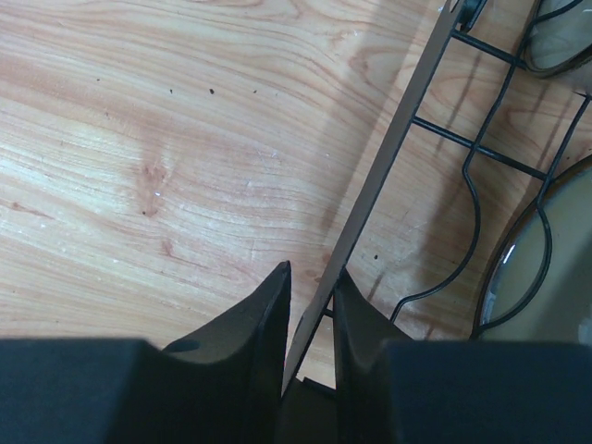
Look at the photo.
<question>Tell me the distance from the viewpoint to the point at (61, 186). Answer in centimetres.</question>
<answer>Roughly 20.1 cm.</answer>
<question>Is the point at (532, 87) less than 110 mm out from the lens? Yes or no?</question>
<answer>no</answer>
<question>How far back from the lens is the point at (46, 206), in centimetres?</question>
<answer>That's 20.3 cm.</answer>
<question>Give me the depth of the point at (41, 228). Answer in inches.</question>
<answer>The camera is 8.0 in from the point at (41, 228).</answer>
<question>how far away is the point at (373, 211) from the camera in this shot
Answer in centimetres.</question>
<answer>I'd say 18.9 cm.</answer>
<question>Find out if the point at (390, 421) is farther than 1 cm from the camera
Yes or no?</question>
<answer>yes</answer>
